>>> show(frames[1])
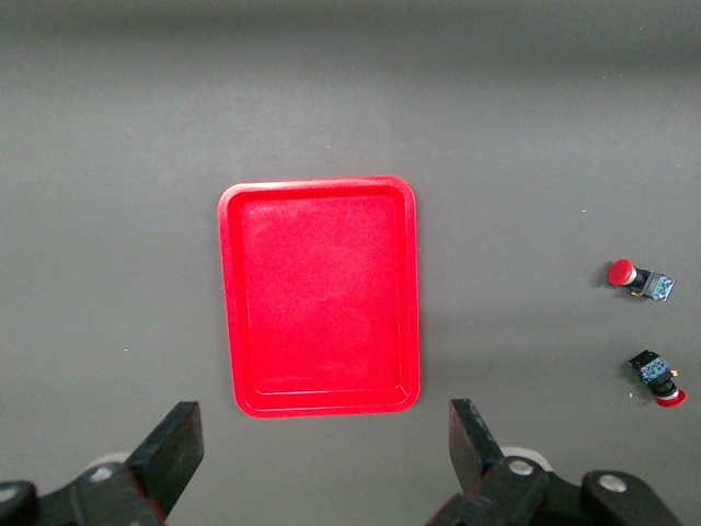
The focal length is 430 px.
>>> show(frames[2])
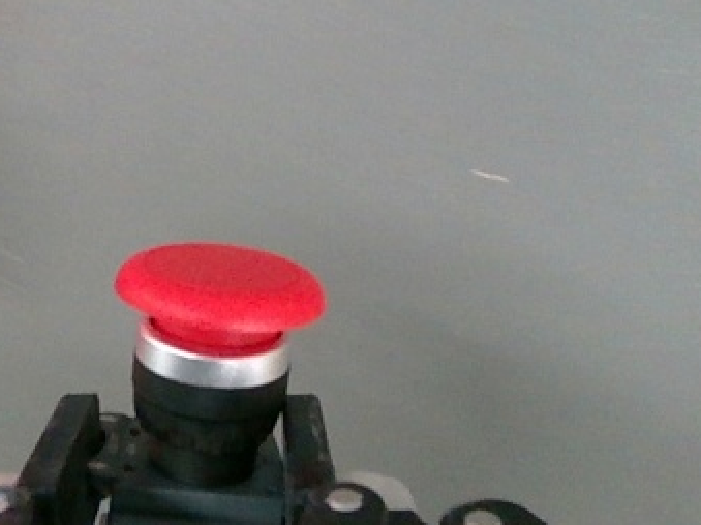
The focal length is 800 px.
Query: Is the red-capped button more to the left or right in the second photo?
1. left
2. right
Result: 1
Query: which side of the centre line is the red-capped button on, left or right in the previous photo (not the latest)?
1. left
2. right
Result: 2
